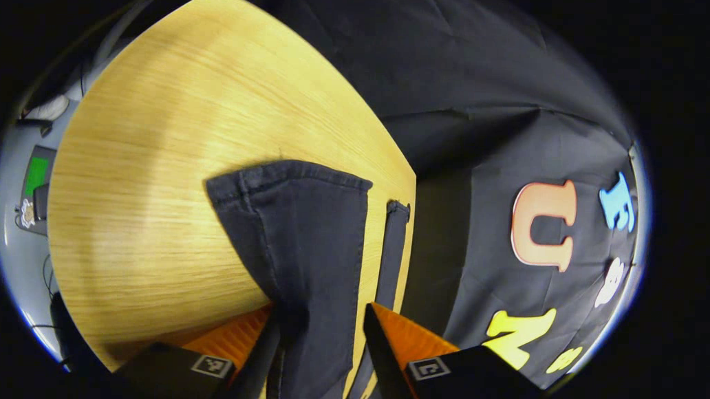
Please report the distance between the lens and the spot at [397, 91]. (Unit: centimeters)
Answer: That's 54.3 cm.
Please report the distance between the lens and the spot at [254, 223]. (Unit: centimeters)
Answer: That's 10.1 cm.
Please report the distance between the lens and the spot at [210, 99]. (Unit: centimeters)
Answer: That's 7.4 cm.
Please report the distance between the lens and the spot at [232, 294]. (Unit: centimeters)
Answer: That's 9.0 cm.
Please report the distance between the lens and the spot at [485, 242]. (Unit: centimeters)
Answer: That's 54.0 cm.
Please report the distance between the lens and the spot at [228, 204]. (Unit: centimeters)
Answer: That's 8.8 cm.
